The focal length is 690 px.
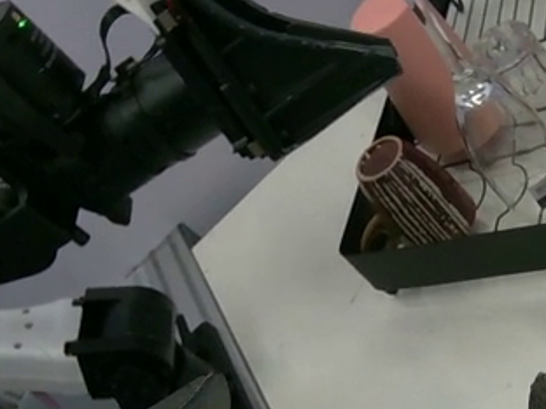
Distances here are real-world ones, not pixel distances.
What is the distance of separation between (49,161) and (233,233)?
375 millimetres

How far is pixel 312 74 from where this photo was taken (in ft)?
1.268

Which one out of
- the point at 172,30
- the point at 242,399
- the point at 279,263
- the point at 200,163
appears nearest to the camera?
the point at 172,30

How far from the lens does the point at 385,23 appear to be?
529 millimetres

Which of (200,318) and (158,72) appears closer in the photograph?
(158,72)

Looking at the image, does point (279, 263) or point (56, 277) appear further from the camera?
point (56, 277)

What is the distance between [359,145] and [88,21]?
292 millimetres

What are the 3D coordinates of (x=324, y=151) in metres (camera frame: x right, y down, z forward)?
(0.058, -0.058, 0.773)

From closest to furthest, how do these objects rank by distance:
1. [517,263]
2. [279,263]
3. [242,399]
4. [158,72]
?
[158,72]
[517,263]
[242,399]
[279,263]

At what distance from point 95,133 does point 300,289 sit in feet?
0.935

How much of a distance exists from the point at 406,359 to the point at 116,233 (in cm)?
44.9

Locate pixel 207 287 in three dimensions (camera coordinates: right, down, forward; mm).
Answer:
(-69, 91, 756)

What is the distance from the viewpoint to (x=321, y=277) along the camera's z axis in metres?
0.643

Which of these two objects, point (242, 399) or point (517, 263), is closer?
point (517, 263)

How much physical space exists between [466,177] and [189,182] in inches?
14.75

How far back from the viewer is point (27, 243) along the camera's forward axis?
0.455 meters

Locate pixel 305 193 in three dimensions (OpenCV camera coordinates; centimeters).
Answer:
(3.6, -1.1, 74.6)

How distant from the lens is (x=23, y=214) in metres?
0.437

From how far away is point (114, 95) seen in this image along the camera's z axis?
42.4 cm

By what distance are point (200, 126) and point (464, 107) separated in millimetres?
167

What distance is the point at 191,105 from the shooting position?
407mm

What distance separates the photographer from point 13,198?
1.452ft

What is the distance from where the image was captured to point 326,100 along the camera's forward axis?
1.290ft
